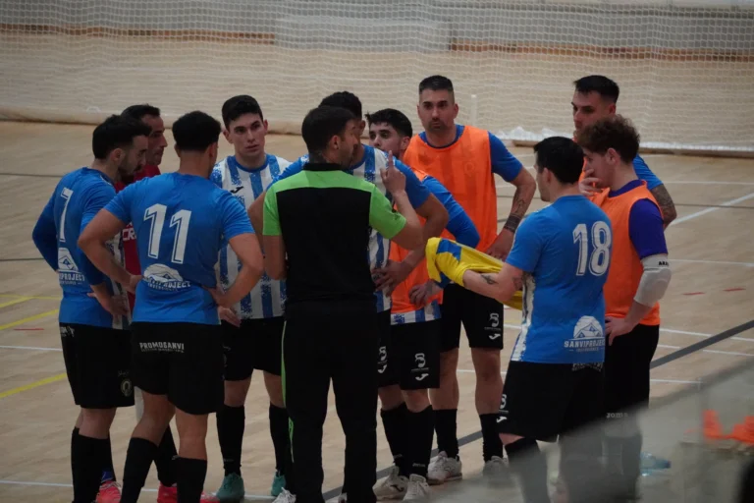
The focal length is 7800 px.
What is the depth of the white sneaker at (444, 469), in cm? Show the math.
Opposite edges: (428, 468), (461, 468)
True size across the line of sight: about 14.9 cm
Apparent size = 461 - 428 = 33 px
Depth = focal length * true size / apparent size = 7800 * 14.9 / 33 = 3521.8 cm
